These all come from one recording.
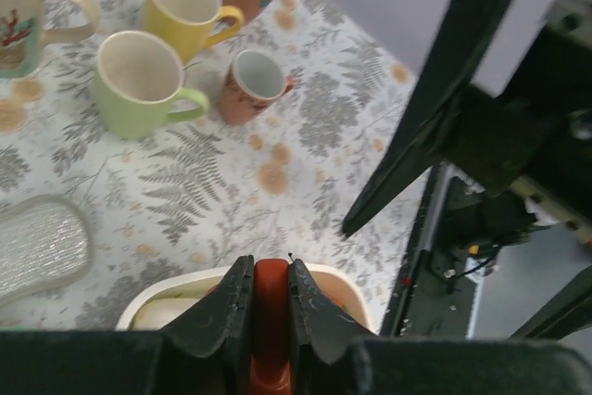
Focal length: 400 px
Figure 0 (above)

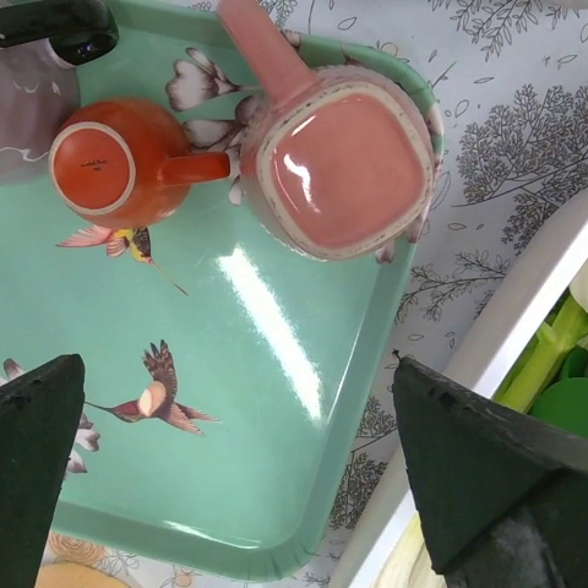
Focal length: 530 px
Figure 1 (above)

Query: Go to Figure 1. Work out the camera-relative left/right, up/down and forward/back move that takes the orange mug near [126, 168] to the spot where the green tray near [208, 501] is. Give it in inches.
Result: right: 1.0 / down: 7.1 / forward: 4.4
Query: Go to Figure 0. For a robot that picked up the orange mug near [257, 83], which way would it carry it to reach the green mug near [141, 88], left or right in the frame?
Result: left
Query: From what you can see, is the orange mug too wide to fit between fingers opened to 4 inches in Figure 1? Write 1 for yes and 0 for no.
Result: 0
